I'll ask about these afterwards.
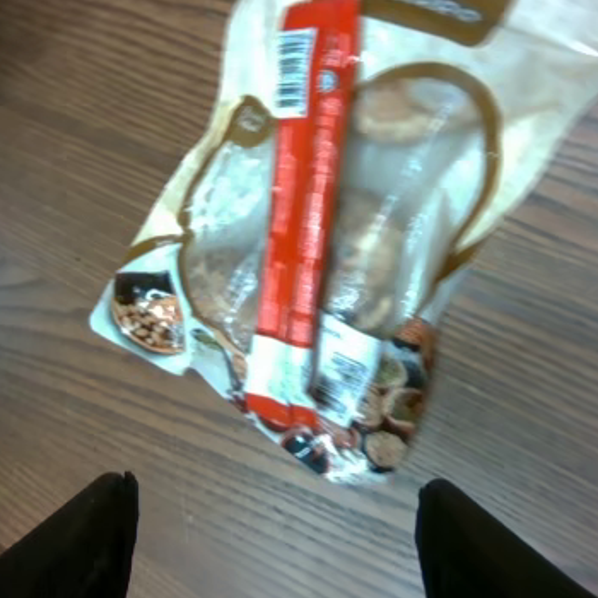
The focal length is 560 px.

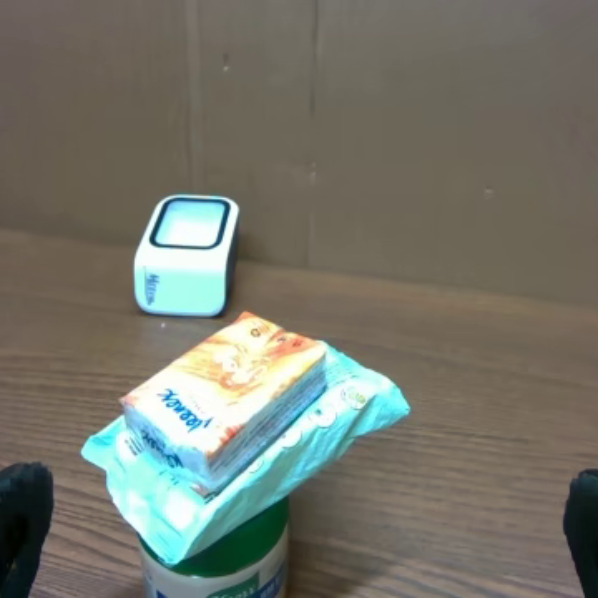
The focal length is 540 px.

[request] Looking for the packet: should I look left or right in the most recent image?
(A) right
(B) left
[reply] (B)
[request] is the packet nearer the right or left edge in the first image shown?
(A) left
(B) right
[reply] (B)
